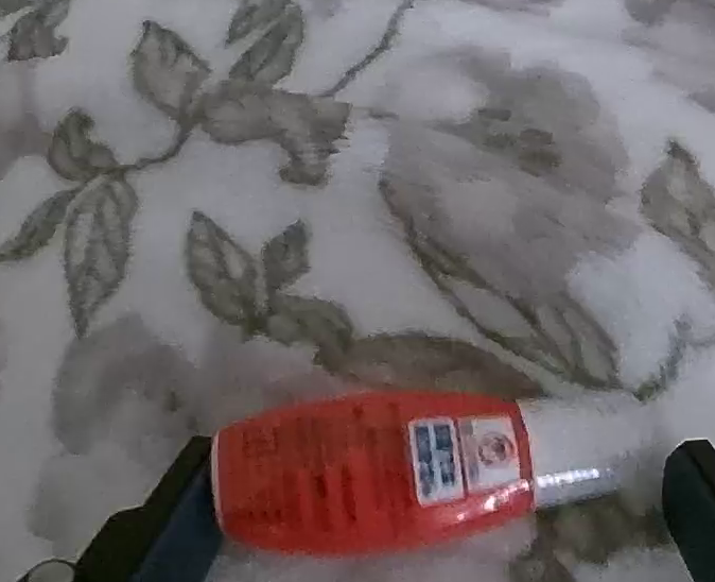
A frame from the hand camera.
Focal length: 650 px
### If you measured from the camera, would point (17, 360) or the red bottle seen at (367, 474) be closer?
the red bottle seen at (367, 474)

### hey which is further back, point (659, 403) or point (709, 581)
point (659, 403)

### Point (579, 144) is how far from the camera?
roughly 14.5 cm

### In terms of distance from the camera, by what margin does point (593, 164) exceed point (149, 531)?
roughly 5.4 cm

